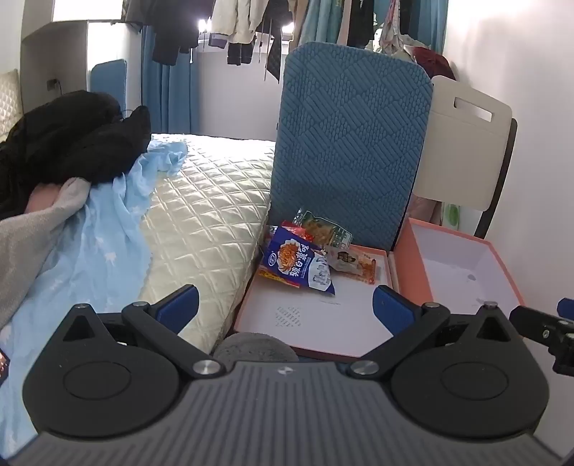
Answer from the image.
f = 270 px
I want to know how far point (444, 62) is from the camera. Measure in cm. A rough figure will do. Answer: 110
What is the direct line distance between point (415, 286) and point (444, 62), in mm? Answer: 1323
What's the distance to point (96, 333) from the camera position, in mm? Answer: 67
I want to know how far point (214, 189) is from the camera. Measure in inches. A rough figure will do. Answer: 25
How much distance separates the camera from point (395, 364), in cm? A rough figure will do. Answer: 6
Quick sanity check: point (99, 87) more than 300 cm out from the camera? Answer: no
